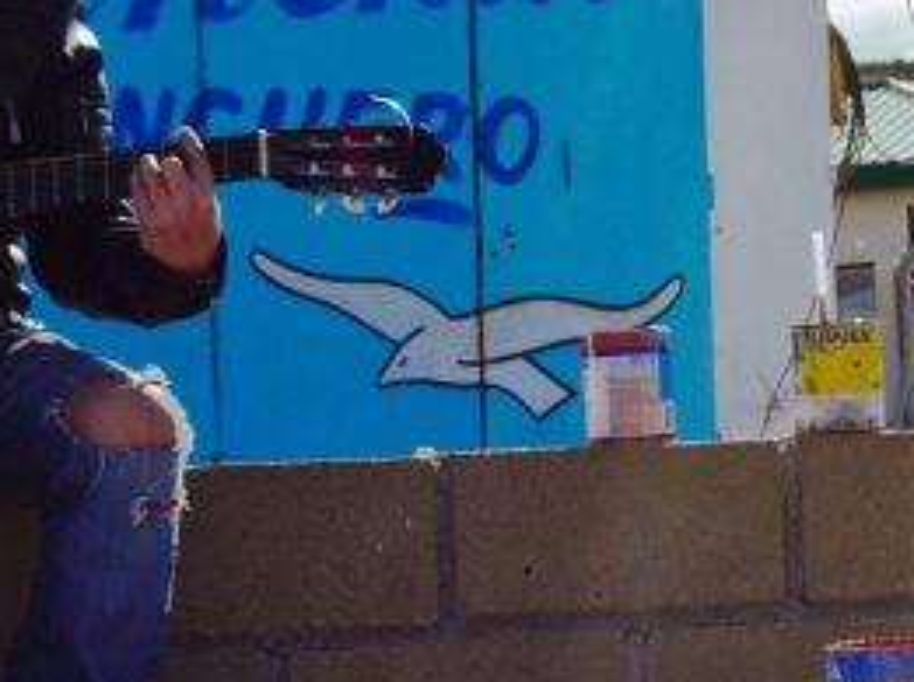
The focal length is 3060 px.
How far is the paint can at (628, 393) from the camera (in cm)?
509.8
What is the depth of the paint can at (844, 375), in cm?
528.5
